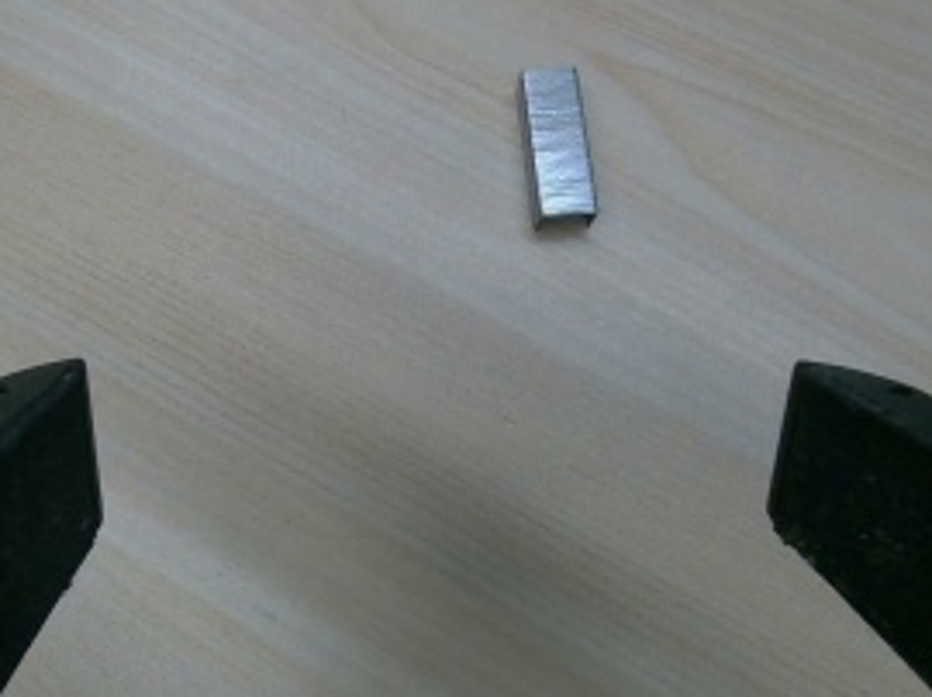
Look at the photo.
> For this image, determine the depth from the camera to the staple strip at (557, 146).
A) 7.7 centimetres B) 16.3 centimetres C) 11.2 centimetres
B
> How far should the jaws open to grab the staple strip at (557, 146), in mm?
13 millimetres
